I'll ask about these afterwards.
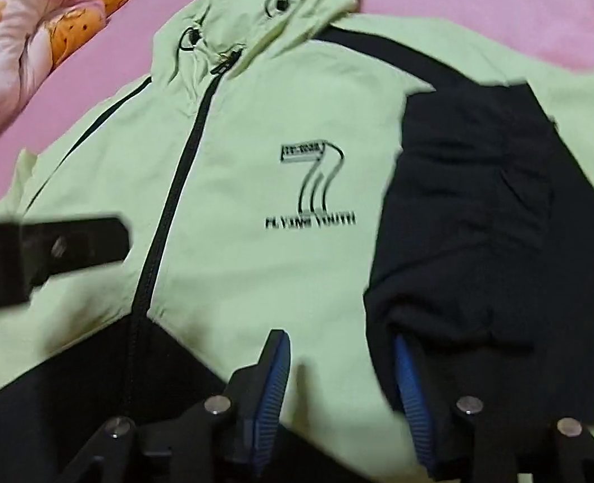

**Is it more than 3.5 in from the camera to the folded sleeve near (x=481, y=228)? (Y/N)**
Y

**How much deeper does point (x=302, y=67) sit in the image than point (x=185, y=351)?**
3.0 in

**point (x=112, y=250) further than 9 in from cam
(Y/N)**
N

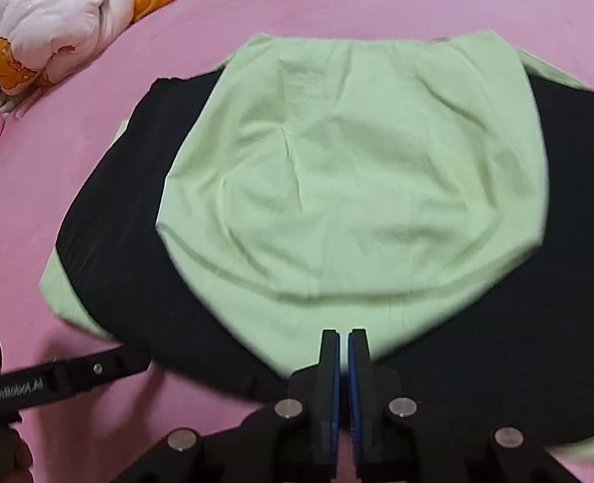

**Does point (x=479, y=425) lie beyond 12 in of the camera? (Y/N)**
N

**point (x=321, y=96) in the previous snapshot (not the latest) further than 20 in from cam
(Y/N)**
N

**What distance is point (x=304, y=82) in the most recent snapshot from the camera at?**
10.7 in

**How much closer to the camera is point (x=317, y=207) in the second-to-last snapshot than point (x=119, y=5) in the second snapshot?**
18.8 in

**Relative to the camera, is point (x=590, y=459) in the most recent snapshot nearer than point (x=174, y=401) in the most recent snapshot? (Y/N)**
Y

